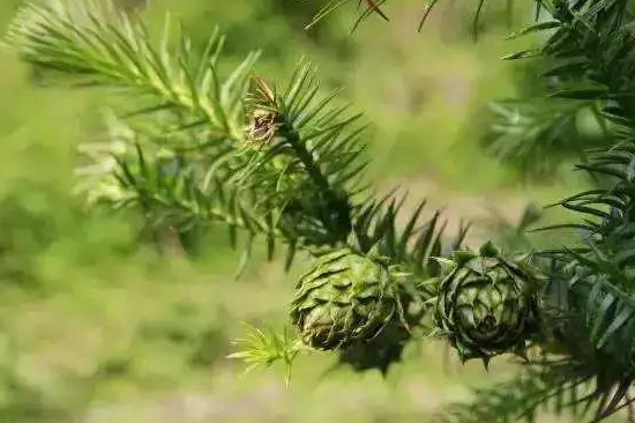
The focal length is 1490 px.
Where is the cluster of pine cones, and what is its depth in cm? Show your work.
Position in the image: (395, 305)
Edges: (291, 310), (536, 303)
Span in pixels = √((536 − 291)² + (310 − 303)²) = 245 px
Actual span ≈ 6.7 cm
Depth = focal length × actual span ÷ span in pixels = 1490 × 6.7 ÷ 245 = 40.7 cm
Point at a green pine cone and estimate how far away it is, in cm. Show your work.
Position in the image: (486, 305)
Edges: (485, 246), (487, 363)
Span in pixels = √((487 − 485)² + (363 − 246)²) = 117 px
Actual span ≈ 3.1 cm
Depth = focal length × actual span ÷ span in pixels = 1490 × 3.1 ÷ 117 = 39.5 cm
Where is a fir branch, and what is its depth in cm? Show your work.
Position in the image: (131, 61)
Edges: (17, 15), (241, 108)
Span in pixels = √((241 − 17)² + (108 − 15)²) = 243 px
Actual span ≈ 8.2 cm
Depth = focal length × actual span ÷ span in pixels = 1490 × 8.2 ÷ 243 = 50.3 cm
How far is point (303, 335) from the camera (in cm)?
41.3
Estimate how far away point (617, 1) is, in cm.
41.1
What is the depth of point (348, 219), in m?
0.466
